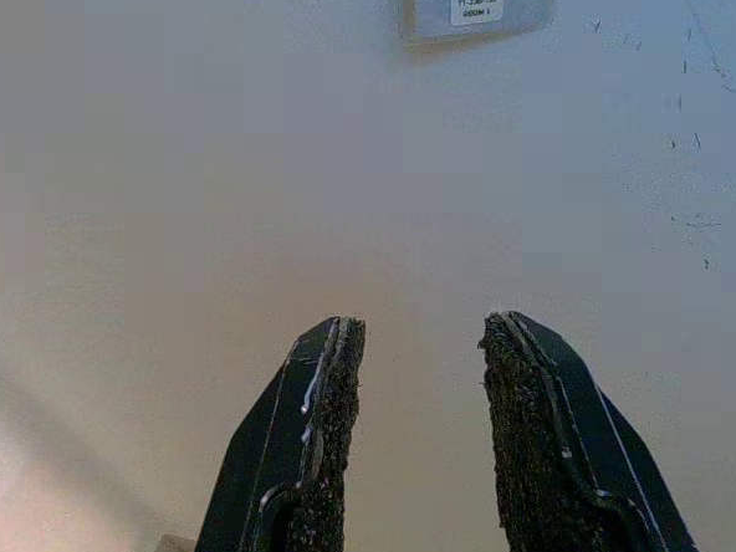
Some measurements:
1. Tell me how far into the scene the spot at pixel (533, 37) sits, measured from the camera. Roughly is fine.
19 centimeters
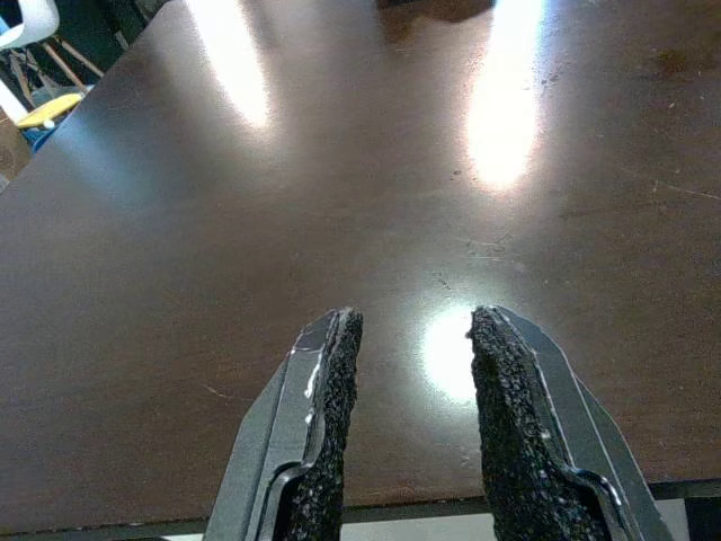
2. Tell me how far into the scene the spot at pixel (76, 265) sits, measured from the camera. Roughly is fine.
26 centimeters
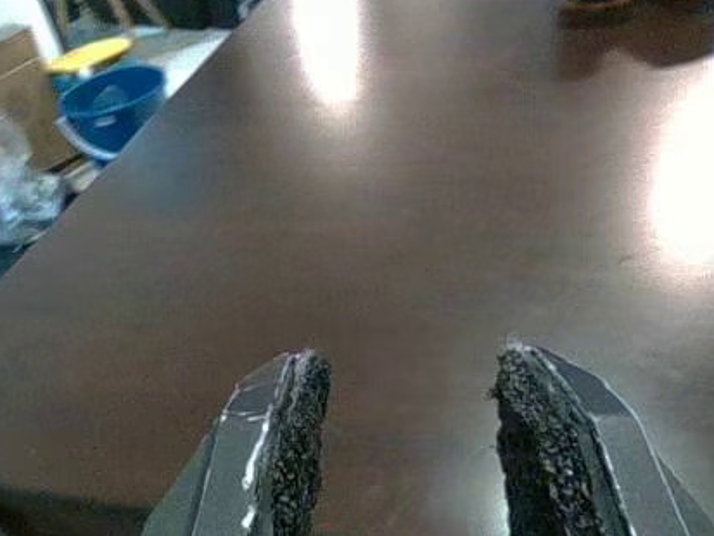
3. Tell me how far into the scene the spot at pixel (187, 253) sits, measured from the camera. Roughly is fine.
38 centimeters
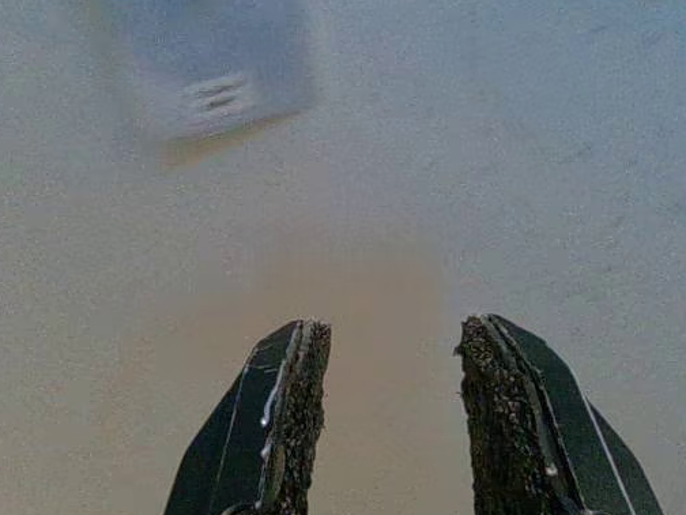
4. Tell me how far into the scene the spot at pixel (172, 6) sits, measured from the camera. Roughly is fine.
16 centimeters
